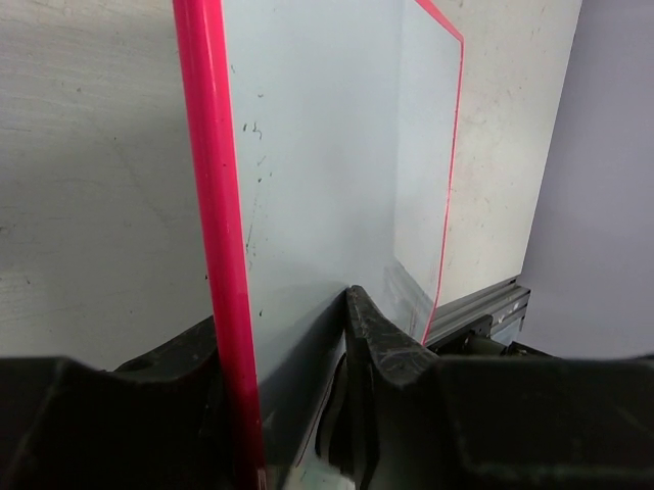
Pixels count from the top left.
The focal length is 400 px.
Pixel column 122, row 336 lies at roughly 23 cm from the camera.
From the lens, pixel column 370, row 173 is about 16 cm away.
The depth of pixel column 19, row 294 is 19 cm.
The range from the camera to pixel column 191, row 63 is 6 cm.
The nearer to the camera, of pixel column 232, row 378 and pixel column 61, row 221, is pixel column 232, row 378.
